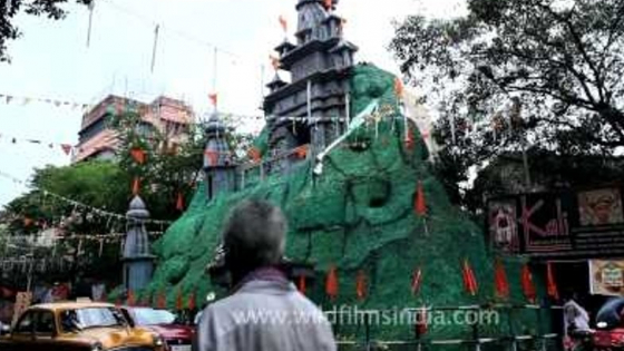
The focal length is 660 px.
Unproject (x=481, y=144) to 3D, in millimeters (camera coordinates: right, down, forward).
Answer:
(4571, -839, 17517)

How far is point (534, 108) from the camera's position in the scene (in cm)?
1628

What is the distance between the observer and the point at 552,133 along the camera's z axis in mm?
16235

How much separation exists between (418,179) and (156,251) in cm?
1262

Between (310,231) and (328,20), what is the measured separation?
11334mm

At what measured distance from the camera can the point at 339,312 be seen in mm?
15621

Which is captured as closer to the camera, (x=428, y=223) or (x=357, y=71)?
(x=428, y=223)

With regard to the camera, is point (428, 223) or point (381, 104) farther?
point (381, 104)

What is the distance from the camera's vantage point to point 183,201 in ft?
102

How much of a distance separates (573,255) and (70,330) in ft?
37.4

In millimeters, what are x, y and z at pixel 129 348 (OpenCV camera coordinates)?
(-2796, 2651, 10235)

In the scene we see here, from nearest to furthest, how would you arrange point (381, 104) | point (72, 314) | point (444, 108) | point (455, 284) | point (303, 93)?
1. point (72, 314)
2. point (455, 284)
3. point (444, 108)
4. point (381, 104)
5. point (303, 93)

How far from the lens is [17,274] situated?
34.3 meters

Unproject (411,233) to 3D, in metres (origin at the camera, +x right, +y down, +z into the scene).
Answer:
(2.45, 1.42, 16.10)

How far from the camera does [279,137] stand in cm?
2619

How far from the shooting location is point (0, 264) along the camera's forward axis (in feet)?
112

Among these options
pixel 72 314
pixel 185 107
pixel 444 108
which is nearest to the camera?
pixel 72 314

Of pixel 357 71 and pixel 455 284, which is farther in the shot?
pixel 357 71

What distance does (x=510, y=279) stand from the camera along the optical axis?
16.1 meters

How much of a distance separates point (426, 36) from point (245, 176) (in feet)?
35.3

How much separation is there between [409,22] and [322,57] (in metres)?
9.30

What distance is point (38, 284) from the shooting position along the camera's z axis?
3320 cm

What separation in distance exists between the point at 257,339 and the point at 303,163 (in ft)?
61.2
